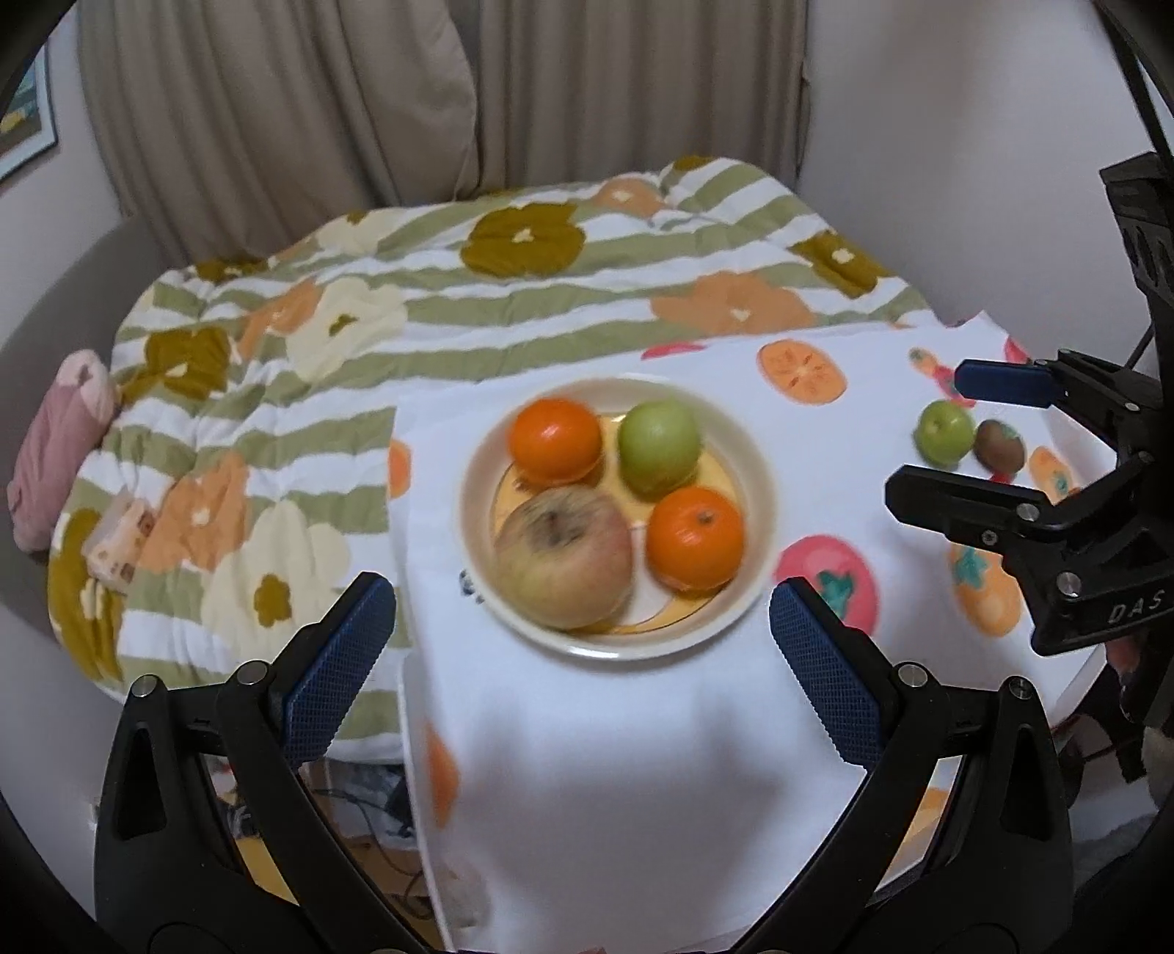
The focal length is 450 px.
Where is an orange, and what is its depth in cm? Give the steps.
Location: (695, 538)
Opposite edges: (695, 486), (695, 591)
Apparent size = 591 - 486 = 105 px
True size ≈ 5.6 cm
Depth = focal length * true size / apparent size = 450 * 5.6 / 105 = 24.0 cm
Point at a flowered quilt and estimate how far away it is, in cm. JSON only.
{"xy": [263, 379], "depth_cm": 65.8}
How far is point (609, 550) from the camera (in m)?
0.20
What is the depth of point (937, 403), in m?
0.29
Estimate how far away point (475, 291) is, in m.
0.77
